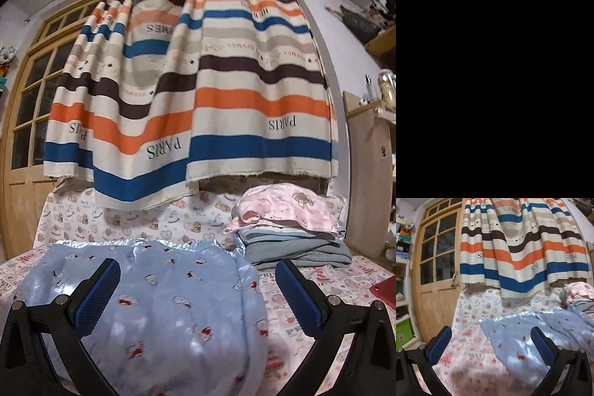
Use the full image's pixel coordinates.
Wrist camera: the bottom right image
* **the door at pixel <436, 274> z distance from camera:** 82.4 cm
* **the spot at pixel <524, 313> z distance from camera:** 49.9 cm
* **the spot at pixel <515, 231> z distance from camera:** 54.4 cm
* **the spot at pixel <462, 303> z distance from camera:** 61.3 cm
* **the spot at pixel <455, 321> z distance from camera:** 55.5 cm
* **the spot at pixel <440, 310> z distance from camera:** 85.2 cm
